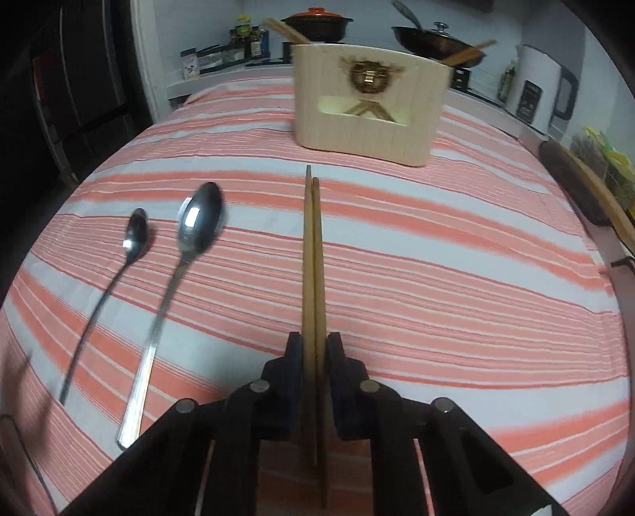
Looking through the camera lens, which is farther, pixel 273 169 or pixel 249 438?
pixel 273 169

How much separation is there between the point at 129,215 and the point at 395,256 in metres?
0.248

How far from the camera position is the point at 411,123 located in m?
0.193

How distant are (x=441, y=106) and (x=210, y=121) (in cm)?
34.4

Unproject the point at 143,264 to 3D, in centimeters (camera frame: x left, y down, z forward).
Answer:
(13.1, -0.7, 15.5)

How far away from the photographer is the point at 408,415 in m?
0.063

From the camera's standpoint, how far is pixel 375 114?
19.7 centimetres

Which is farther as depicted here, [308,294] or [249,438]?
[308,294]

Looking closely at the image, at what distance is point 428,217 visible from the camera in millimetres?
184

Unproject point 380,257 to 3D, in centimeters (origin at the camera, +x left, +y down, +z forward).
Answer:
(-4.5, -1.1, 15.9)

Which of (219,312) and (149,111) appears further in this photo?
(149,111)

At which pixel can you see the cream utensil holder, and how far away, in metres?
[365,103], 0.189 metres

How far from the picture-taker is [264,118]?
0.308 meters

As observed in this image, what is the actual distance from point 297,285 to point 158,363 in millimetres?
98

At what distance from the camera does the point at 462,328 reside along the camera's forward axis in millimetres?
128

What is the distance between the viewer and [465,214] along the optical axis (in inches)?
7.42

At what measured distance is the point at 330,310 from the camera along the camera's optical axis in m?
0.136

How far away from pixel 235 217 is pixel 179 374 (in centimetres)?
12.2
